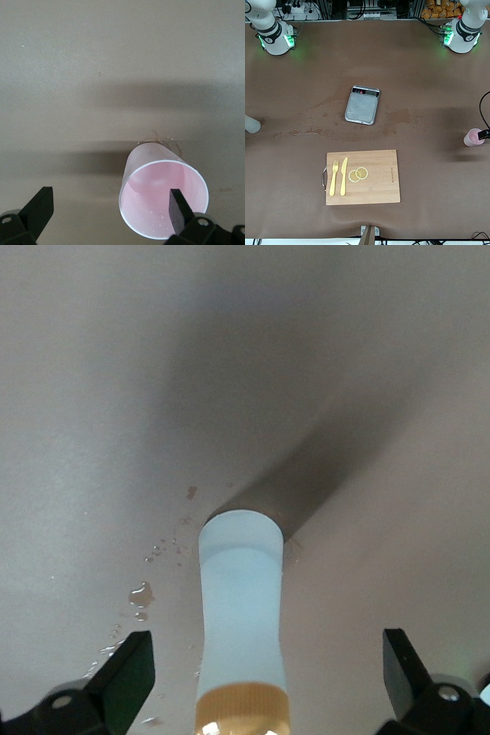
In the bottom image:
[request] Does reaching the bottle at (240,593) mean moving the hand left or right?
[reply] left
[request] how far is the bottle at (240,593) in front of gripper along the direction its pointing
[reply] about 95 millimeters
